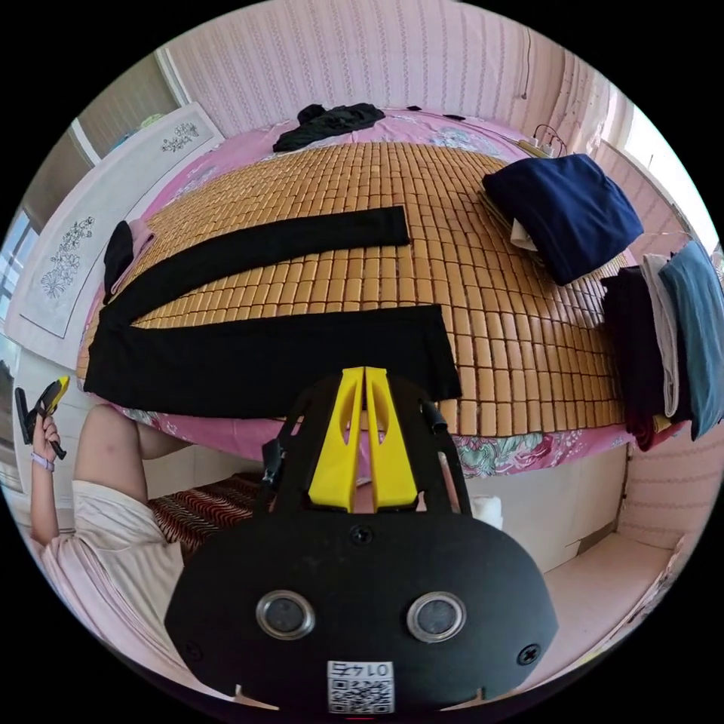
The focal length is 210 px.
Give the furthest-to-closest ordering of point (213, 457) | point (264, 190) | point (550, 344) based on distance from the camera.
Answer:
point (213, 457), point (264, 190), point (550, 344)

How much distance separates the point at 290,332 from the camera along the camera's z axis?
0.816ft

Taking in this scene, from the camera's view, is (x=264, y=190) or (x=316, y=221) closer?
(x=316, y=221)

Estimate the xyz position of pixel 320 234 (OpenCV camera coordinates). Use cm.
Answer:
(-6.9, -21.4, 29.4)

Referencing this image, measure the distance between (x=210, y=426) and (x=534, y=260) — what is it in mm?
553

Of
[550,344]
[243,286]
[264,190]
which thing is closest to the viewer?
[550,344]

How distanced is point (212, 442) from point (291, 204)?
461 millimetres

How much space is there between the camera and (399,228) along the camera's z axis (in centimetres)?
28.1

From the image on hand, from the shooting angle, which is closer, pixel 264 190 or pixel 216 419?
pixel 216 419

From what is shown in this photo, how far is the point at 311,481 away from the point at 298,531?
19 mm

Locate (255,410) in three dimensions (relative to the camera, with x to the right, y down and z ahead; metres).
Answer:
(-0.126, 0.049, 0.226)

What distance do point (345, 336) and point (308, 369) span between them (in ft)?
0.18

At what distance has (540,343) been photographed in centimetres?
22.3

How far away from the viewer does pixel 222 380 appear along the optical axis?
9.46 inches

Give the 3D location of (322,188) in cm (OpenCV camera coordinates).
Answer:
(-8.7, -38.1, 35.0)

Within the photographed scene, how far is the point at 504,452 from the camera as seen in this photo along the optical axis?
20.1 cm

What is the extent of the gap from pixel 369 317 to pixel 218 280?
0.901 ft

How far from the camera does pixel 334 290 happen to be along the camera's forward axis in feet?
0.87

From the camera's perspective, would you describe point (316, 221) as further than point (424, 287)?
Yes

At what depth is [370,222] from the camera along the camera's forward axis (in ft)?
0.96

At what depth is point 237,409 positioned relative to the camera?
228 millimetres

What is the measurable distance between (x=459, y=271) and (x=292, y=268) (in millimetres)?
241

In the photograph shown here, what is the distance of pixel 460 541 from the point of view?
0.131 ft
